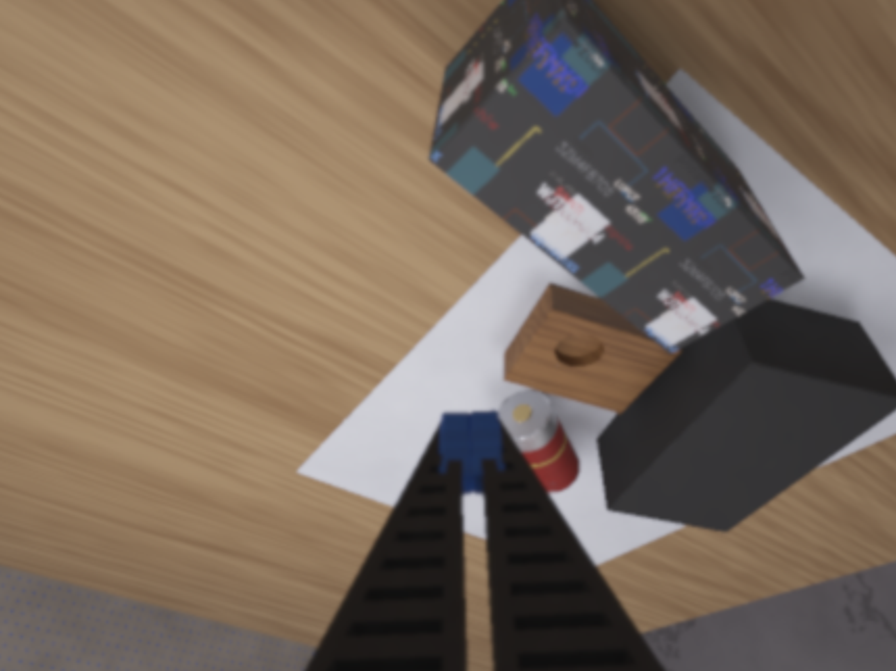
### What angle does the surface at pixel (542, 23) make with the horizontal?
89°

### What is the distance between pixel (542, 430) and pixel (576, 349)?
5 cm

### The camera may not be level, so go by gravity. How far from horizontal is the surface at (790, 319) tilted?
90°

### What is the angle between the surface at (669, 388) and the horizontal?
90°

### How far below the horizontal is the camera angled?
44°

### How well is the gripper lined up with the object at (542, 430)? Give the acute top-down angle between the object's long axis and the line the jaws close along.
69°

